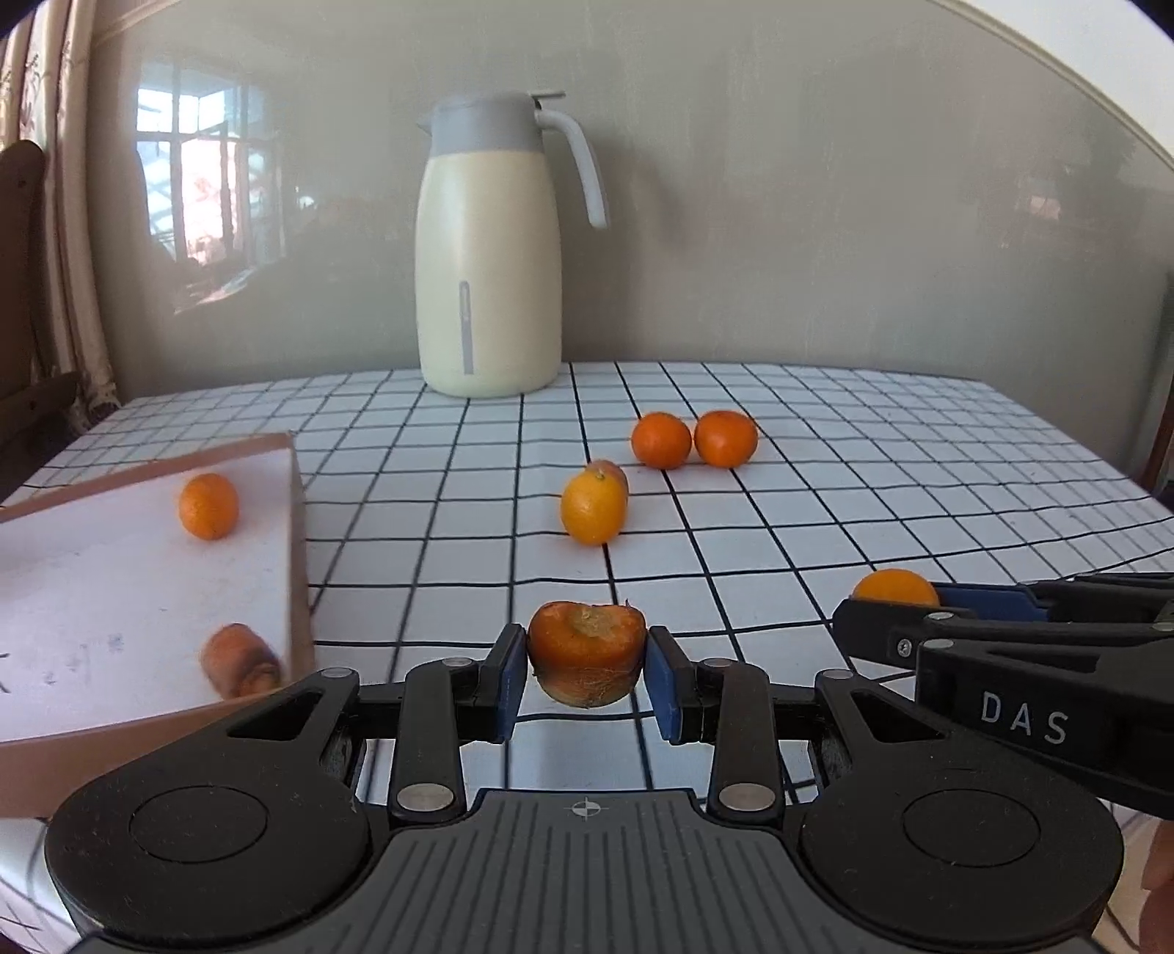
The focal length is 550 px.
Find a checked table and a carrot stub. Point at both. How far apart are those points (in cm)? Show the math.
Checked table: pixel (844, 470), depth: about 36.8 cm
Carrot stub: pixel (585, 654), depth: about 14.1 cm
Offset across the image: about 19.8 cm
Depth offset = 36.8 - 14.1 = 22.7 cm
Distance = sqrt(offset across the image^2 + depth offset^2) = sqrt(19.8^2 + 22.7^2) = 30.1 cm
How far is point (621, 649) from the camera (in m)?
0.14
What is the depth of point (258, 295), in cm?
52.8
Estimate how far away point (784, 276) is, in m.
0.57
